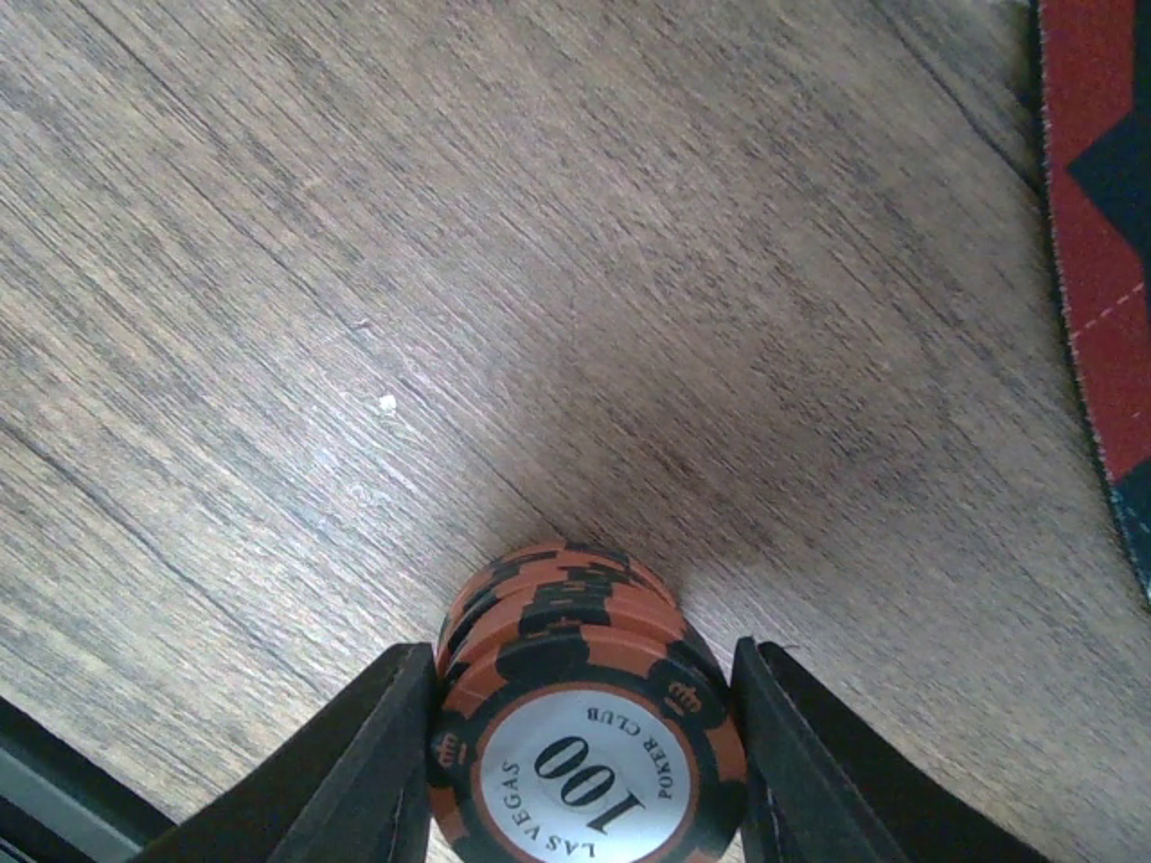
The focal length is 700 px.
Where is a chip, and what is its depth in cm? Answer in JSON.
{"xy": [585, 745], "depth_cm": 8.3}
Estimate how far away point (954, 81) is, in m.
0.098
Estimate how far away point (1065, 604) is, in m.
0.114
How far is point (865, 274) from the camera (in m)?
0.104
